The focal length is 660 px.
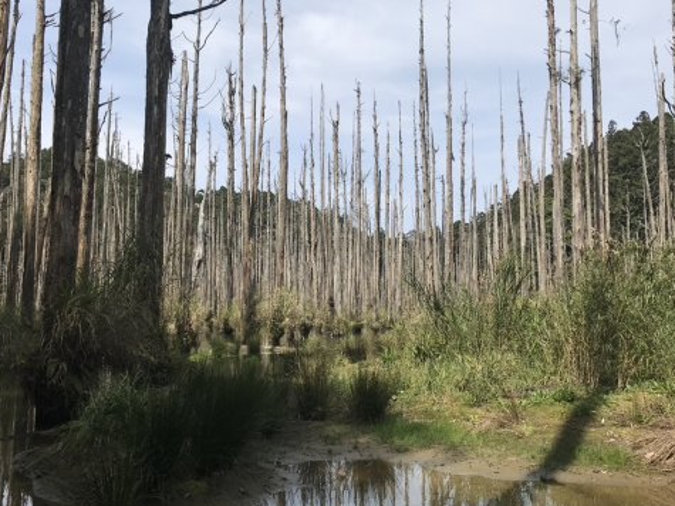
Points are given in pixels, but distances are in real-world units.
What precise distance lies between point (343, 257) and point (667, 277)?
30.5m

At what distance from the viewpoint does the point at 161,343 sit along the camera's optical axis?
8.19 meters

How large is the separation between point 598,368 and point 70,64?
24.2 ft

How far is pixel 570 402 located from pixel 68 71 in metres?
6.97

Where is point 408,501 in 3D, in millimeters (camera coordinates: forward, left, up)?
(5425, -573, -1994)

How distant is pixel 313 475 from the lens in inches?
241

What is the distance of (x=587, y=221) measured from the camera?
17.0 metres

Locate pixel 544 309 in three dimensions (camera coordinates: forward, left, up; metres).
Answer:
(10.23, -3.20, -0.86)

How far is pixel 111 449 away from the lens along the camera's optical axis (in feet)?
15.6

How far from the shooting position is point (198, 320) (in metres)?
19.9

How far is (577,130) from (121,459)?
602 inches

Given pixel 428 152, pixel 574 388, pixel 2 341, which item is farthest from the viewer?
pixel 428 152

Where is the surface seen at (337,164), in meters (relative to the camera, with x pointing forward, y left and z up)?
(33.79, 0.00, 4.54)

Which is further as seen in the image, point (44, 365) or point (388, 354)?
point (388, 354)

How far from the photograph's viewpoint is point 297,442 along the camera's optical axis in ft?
23.6

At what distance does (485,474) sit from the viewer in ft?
20.1

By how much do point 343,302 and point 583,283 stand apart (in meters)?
25.6

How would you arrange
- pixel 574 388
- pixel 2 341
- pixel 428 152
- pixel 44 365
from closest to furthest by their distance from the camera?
1. pixel 44 365
2. pixel 574 388
3. pixel 2 341
4. pixel 428 152

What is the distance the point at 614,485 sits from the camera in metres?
5.70

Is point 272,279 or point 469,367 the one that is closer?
point 469,367

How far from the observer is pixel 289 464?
645 centimetres

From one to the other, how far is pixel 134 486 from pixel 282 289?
18308mm

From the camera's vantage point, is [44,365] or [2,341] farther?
[2,341]
